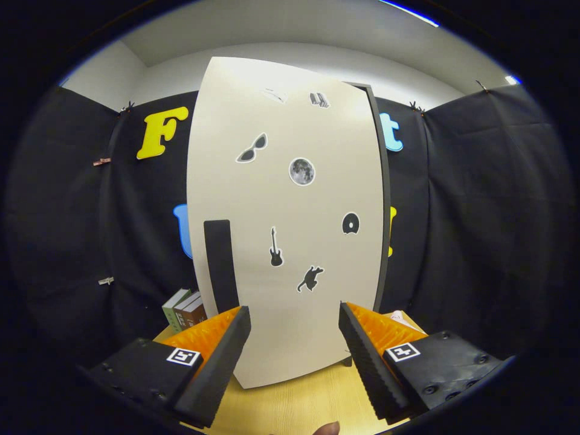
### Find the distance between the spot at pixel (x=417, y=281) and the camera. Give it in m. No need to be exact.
roughly 1.01 metres

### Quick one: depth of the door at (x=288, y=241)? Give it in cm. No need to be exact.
roughly 30 centimetres

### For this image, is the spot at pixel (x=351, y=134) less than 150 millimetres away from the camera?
no

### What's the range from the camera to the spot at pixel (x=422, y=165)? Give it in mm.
roughly 937 millimetres

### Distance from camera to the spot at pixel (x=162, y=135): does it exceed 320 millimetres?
yes

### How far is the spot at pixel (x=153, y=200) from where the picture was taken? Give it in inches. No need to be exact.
roughly 28 inches

